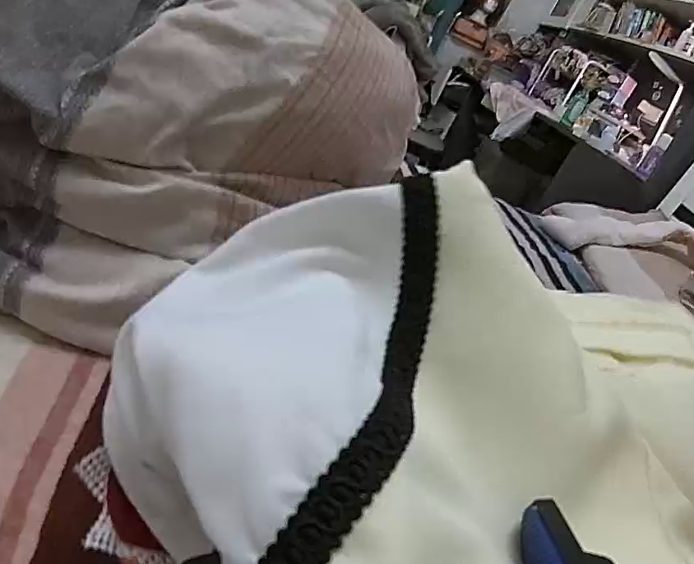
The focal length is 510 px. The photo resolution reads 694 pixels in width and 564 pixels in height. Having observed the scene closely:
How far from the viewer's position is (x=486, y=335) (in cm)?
13.0

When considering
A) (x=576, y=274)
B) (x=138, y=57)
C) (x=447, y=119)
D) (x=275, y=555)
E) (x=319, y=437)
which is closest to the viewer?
(x=275, y=555)

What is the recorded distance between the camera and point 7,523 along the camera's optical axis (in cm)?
23.8

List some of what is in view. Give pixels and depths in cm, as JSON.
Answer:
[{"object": "cream garment", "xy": [483, 482], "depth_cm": 10.9}]

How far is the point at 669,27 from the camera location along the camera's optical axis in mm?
1612

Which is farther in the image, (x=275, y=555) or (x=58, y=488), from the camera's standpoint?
(x=58, y=488)

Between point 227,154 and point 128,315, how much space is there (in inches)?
5.90

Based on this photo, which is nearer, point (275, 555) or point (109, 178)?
point (275, 555)

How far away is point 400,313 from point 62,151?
33.5 centimetres

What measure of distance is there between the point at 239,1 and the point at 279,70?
2.89 inches

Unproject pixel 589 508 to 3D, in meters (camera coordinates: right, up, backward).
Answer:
(0.066, -0.060, -0.117)

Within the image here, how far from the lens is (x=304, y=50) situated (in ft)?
1.311

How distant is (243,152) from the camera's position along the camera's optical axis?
1.342ft

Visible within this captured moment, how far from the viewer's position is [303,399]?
0.369 feet

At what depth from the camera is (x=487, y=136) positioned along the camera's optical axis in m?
2.337

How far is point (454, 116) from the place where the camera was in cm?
253.7

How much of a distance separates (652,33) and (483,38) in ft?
3.612

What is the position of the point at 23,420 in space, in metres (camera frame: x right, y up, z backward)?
(-0.238, -0.086, -0.303)
